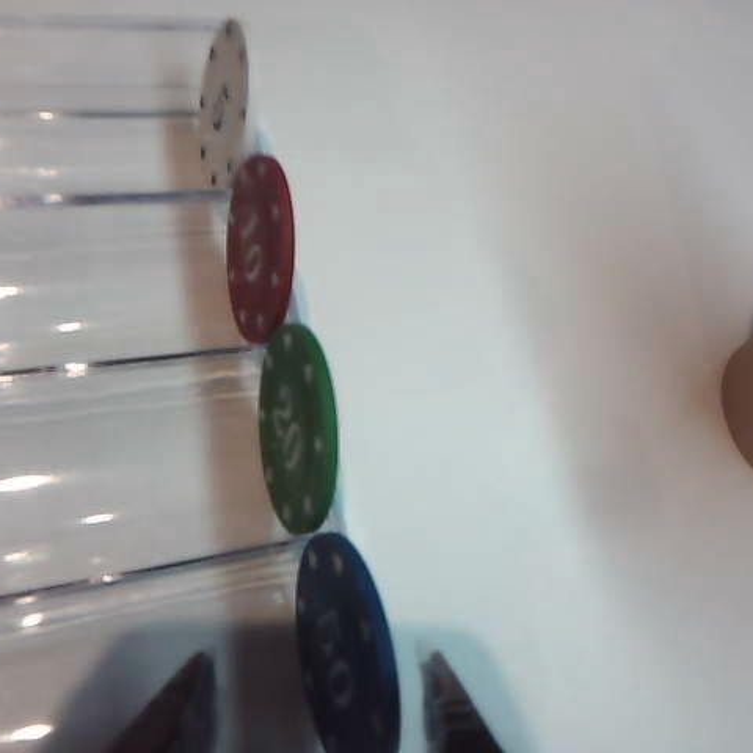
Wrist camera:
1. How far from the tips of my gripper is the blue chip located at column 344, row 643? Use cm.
1.2 centimeters
